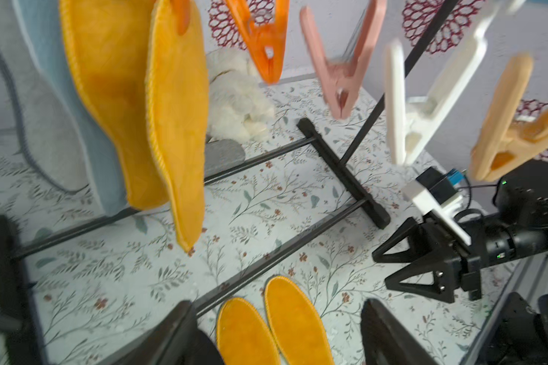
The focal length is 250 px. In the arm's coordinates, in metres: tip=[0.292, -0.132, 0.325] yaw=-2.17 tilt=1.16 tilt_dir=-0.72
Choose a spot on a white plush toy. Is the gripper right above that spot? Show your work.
White plush toy: at (241, 110)
Going straight down, the gripper lands at: (224, 363)
Offset right in the image ≈ -0.028 m (measured parallel to the ground, though from here the point appears right of the landing spot)
Offset up in the image ≈ 0.384 m
Image right, in the arm's axes = (cos(yaw), sin(yaw)) = (cos(-2.17), sin(-2.17)) = (-0.564, -0.826)
Image up, in the arm's axes = (-sin(yaw), cos(yaw)) = (0.826, -0.564)
Move = offset right × image right + offset up × image up = -0.028 × (-0.564, -0.826) + 0.384 × (0.826, -0.564) = (0.333, -0.193) m
Goal = tip + move = (0.292, -0.132) + (0.333, -0.193) = (0.625, -0.325) m
Distance to move = √(0.333² + (-0.193)²) = 0.385 m
Lined up (within 0.02 m)? 0.385 ≥ 0.02, so no
